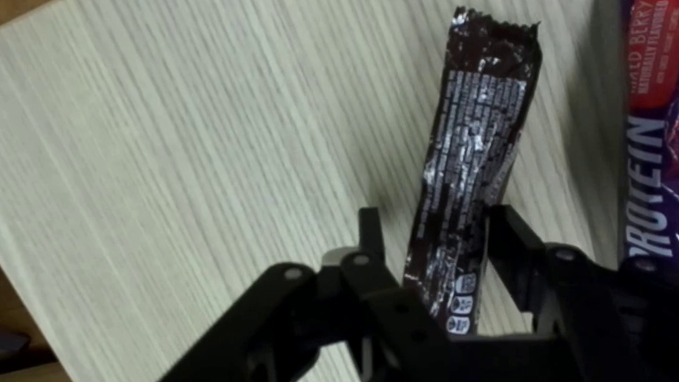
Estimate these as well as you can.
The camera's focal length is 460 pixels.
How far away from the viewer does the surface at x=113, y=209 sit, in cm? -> 20.6 cm.
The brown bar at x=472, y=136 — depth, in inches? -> 6.2 in.
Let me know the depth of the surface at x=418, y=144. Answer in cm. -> 17.7 cm.
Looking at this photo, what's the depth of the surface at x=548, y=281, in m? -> 0.113 m.
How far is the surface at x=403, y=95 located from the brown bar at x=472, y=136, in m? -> 0.032 m.
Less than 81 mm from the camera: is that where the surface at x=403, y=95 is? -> No.
